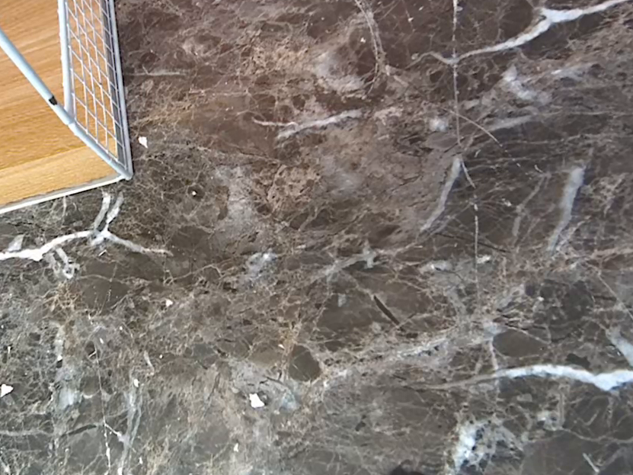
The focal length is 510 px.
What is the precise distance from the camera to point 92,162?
0.954 feet

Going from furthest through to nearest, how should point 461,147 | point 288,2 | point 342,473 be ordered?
point 288,2
point 461,147
point 342,473

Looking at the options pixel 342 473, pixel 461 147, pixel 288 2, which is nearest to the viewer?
pixel 342 473

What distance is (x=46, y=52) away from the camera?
306mm

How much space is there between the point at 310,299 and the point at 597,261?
0.134 meters

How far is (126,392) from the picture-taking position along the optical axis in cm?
27.7

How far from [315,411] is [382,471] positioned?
38mm

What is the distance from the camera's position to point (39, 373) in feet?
0.909

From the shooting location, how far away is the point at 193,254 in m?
0.293

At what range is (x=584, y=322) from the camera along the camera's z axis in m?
0.287

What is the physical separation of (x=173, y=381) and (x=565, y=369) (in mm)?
189

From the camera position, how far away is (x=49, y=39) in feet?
1.011

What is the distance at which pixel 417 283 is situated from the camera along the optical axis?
0.951ft

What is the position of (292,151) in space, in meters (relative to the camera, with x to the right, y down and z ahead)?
(-0.016, -0.047, 0.304)

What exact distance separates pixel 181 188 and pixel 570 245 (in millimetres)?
200

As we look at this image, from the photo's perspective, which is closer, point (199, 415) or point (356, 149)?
point (199, 415)

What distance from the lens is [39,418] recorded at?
0.896 ft

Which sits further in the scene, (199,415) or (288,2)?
(288,2)

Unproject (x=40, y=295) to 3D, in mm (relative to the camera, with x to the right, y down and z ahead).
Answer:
(-168, 35, 286)

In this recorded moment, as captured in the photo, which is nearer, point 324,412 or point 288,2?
point 324,412

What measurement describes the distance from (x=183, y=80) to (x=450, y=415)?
0.744 ft

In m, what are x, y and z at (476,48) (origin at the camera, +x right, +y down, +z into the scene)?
(0.083, -0.099, 0.316)

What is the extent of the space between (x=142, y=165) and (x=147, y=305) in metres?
0.081
